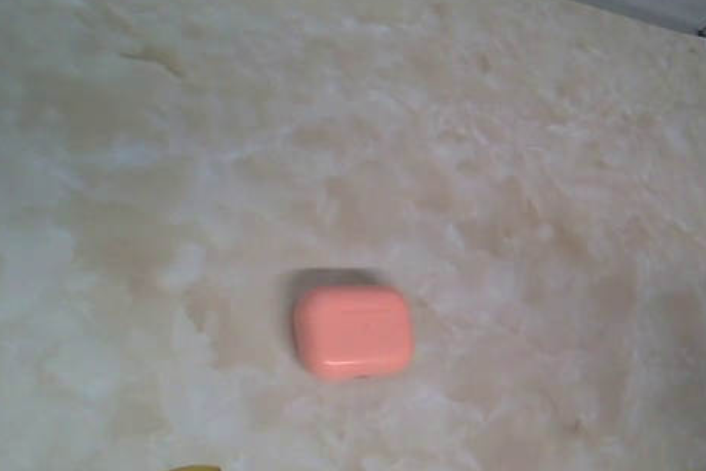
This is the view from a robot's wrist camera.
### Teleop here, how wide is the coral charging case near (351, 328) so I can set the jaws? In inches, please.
Roughly 2.3 in.

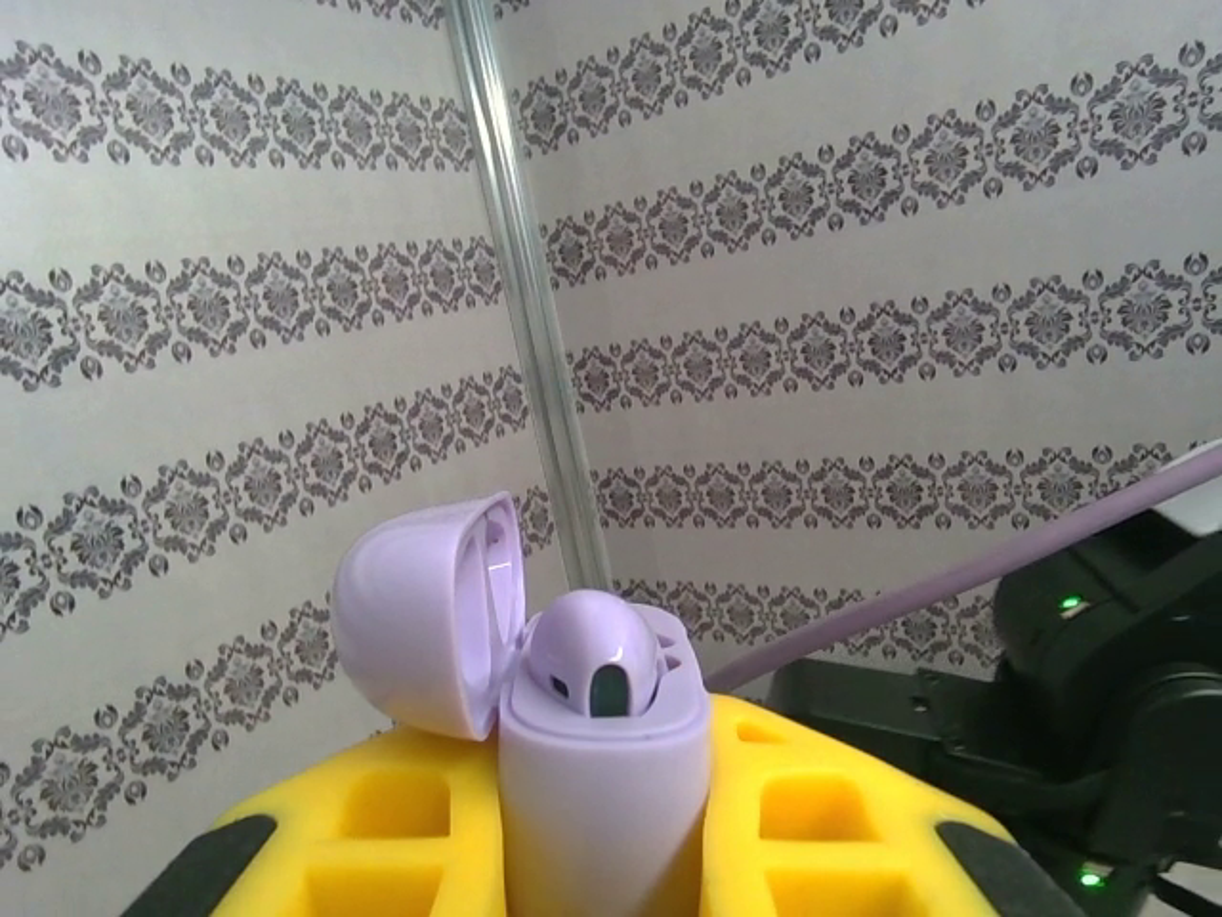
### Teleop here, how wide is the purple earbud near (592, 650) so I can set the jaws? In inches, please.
Roughly 0.5 in.

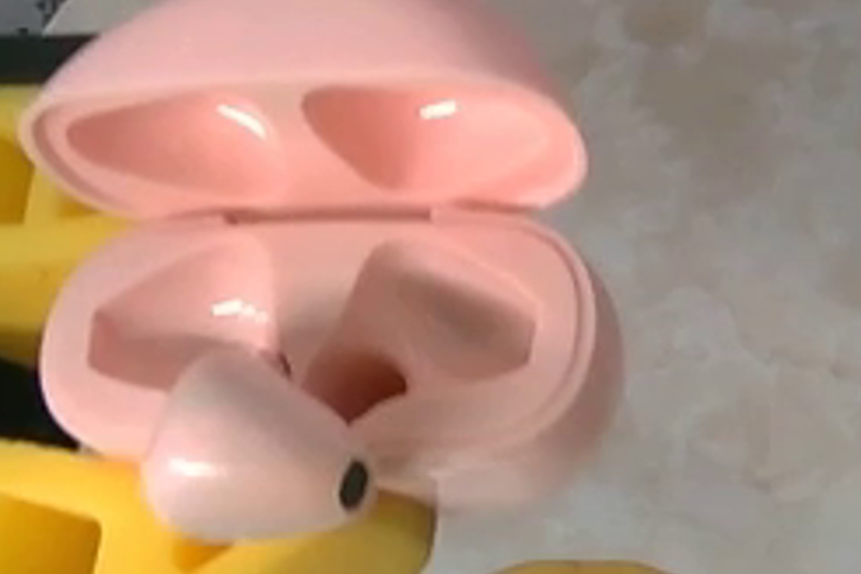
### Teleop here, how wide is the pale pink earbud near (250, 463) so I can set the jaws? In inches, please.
Roughly 0.6 in.

